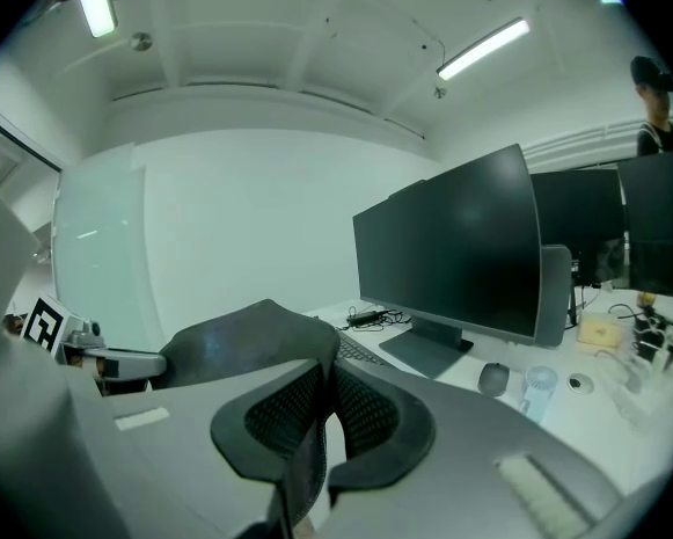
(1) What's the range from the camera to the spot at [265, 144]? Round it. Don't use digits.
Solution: one hundred fifty-four centimetres
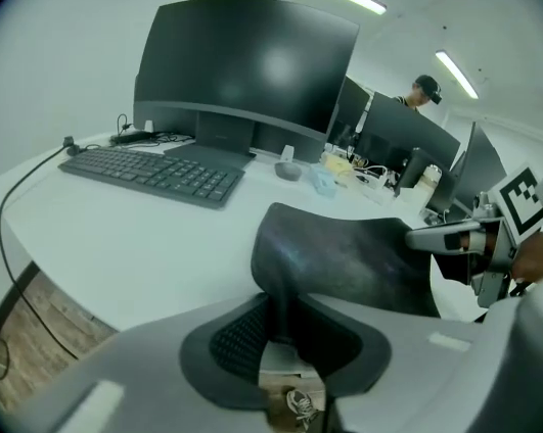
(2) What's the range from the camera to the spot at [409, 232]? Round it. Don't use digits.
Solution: sixteen centimetres
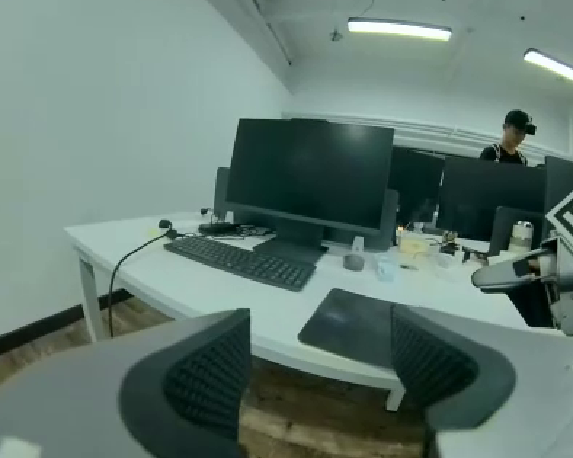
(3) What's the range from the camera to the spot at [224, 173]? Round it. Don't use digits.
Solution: ninety-eight centimetres
